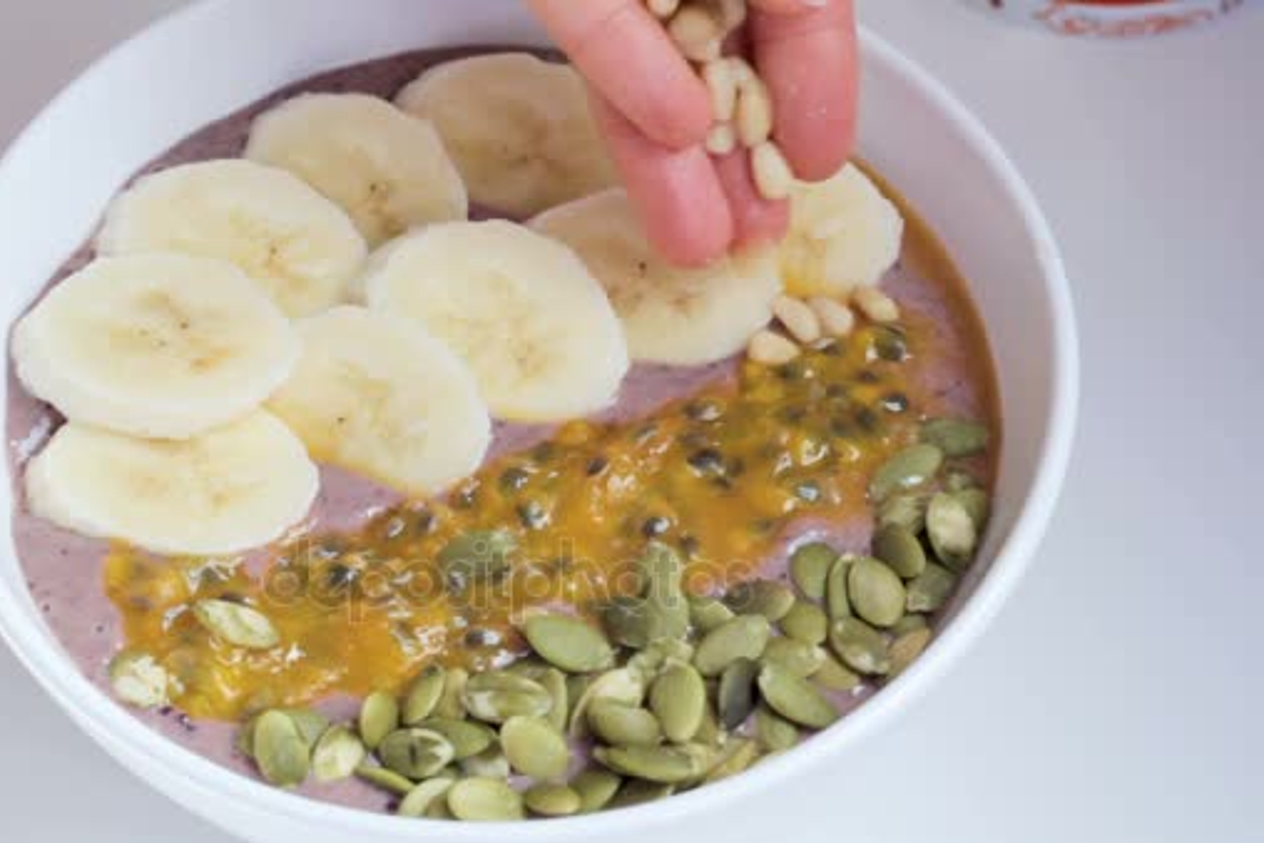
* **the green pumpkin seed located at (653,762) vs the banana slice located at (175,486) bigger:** The banana slice
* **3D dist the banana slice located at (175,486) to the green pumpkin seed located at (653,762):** 71 millimetres
